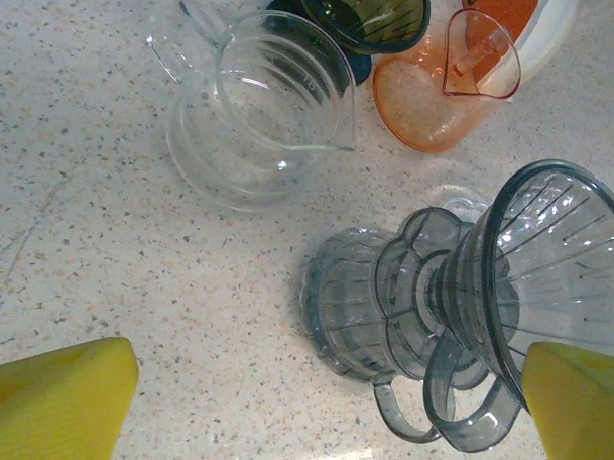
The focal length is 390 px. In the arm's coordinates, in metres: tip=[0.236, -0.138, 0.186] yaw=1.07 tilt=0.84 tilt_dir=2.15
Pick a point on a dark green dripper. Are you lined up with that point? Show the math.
Dark green dripper: at (368, 6)
Where the gripper would land if lowered straight down: (198, 332)
Offset right in the picture ≈ 0.100 m
Offset up in the picture ≈ 0.244 m
Picture right, in the arm's axes = (cos(yaw), sin(yaw)) = (cos(1.07), sin(1.07)) = (0.480, 0.877)
Picture up, in the arm's axes = (-sin(yaw), cos(yaw)) = (-0.877, 0.480)
Move = offset right × picture right + offset up × picture up = 0.100 × (0.480, 0.877) + 0.244 × (-0.877, 0.480) = (-0.166, 0.205) m
Target = tip + move = (0.236, -0.138) + (-0.166, 0.205) = (0.070, 0.067) m
Length of the move = √((-0.166)² + 0.205²) = 0.264 m
Lined up (within 0.02 m)? 0.264 ≥ 0.02, so no
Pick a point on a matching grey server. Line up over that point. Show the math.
Matching grey server: at (373, 310)
Where the gripper would land if lowered straight down: (198, 332)
Offset right in the picture ≈ 0.076 m
Offset up in the picture ≈ 0.014 m
Picture right, in the arm's axes = (cos(yaw), sin(yaw)) = (cos(1.07), sin(1.07)) = (0.480, 0.877)
Picture up, in the arm's axes = (-sin(yaw), cos(yaw)) = (-0.877, 0.480)
Move = offset right × picture right + offset up × picture up = 0.076 × (0.480, 0.877) + 0.014 × (-0.877, 0.480) = (0.024, 0.073) m
Target = tip + move = (0.236, -0.138) + (0.024, 0.073) = (0.260, -0.065) m
Length of the move = √(0.024² + 0.073²) = 0.077 m
Lined up before the move (within 0.02 m)? 0.077 ≥ 0.02, so no
